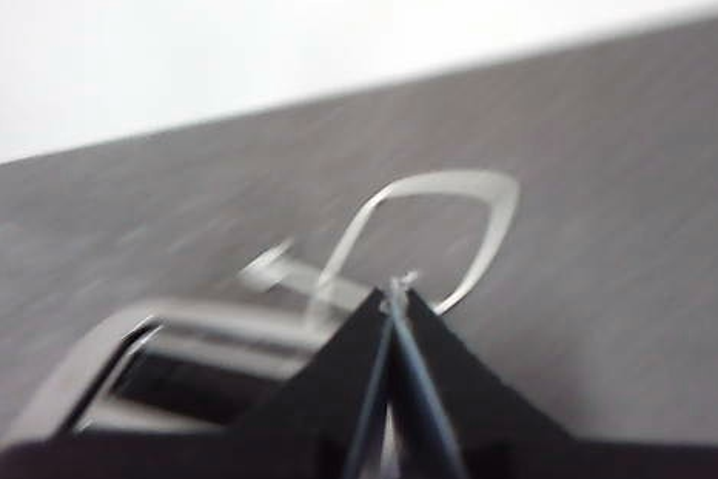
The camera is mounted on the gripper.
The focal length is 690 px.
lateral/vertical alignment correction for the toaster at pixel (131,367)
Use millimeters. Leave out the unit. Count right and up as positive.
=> [-162, -189]
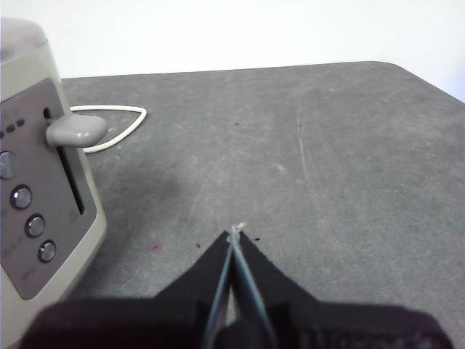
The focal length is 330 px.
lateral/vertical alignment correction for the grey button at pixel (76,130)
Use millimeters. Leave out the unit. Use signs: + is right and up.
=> [-95, 26]
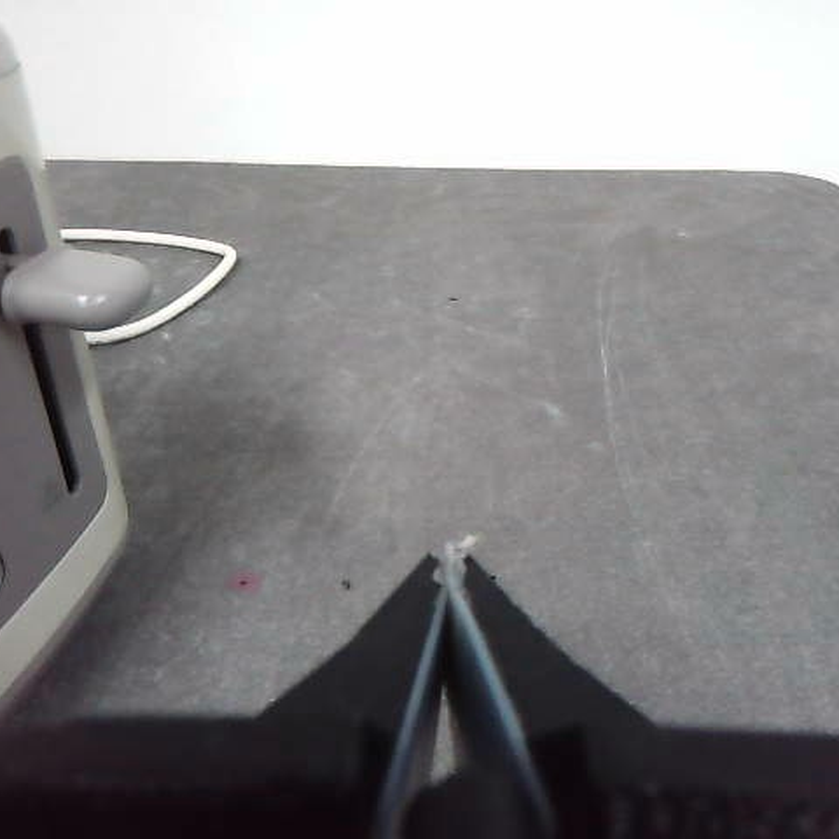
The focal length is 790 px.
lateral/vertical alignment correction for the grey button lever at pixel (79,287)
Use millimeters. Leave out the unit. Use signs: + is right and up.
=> [-95, 31]
